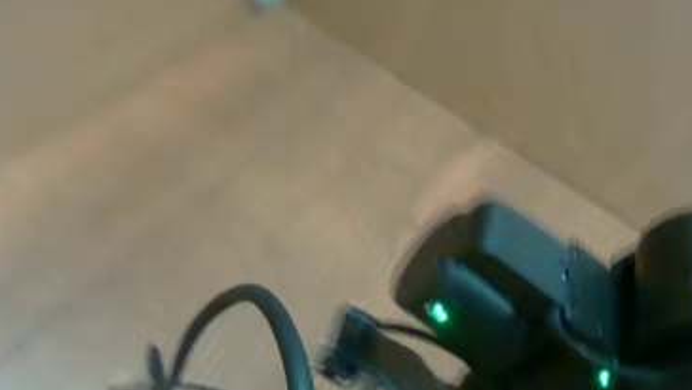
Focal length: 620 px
Tell me the distance from the viewpoint to the spot at pixel [381, 214]. Answer in centimeters. Round it.

76

Which sits in front relative to the camera, the spot at pixel [322, 141] or the spot at pixel [552, 181]?

spot at pixel [322, 141]

How far is the spot at pixel [367, 128] from me, looking through this camera? Answer in centimeters. Round it.

86

The spot at pixel [685, 339] is how far from the camera? Answer in centimeters. Round it.

25

Tell me the distance between the camera and the spot at pixel [255, 118]. Answer in centimeters. Round it.

79

In this picture, how far from the camera is the spot at pixel [307, 328]? Answer in centimeters. Round it.

61

